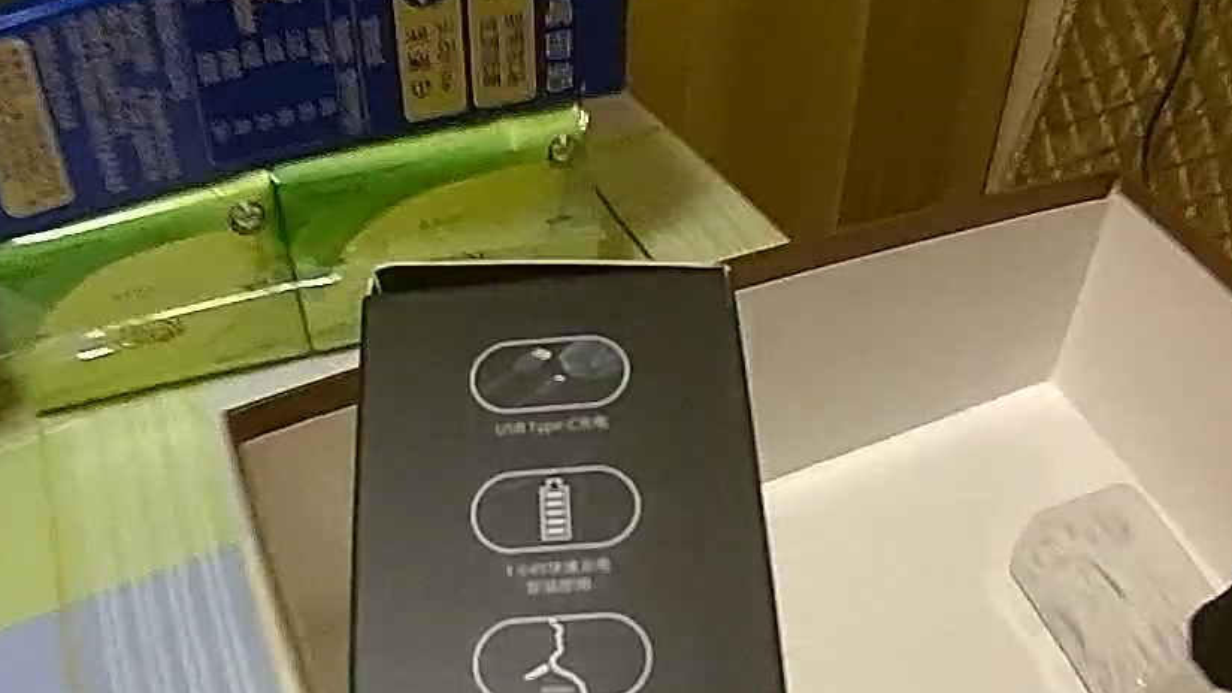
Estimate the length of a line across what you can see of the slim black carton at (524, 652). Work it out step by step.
Actual size ≈ 4.2 cm
Edge pixels: (352, 655), (778, 649)
Size in the image = sqrt((778 - 352)^2 + (655 - 649)^2) = 426 px
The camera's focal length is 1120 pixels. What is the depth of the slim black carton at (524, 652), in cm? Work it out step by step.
Distance from the camera = focal length * actual size / size in the image = 1120 * 4.2 / 426 = 11.0 cm
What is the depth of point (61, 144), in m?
0.37
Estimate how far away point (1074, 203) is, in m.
0.38
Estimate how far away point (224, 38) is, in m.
0.36
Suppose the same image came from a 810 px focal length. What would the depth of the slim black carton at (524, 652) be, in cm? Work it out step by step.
Distance from the camera = focal length * actual size / size in the image = 810 * 4.2 / 426 = 8.0 cm
